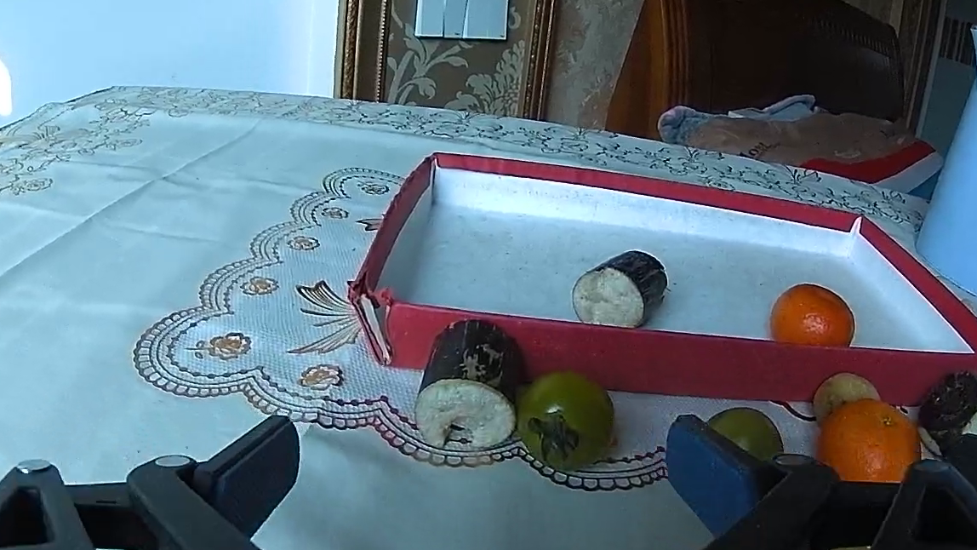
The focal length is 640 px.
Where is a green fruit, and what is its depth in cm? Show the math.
Position in the image: (564, 416)
Edges: (565, 372), (565, 470)
Span in pixels = 470 − 372 = 98 px
True span ≈ 3.2 cm
Distance = focal length × true span / span in pixels = 640 × 3.2 / 98 = 20.9 cm
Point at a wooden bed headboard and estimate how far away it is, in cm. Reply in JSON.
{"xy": [729, 31], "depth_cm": 130.2}
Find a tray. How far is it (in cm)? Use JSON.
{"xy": [493, 239], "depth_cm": 36.8}
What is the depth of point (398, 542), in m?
0.172
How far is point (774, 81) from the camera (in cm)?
147.2
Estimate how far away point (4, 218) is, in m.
0.322
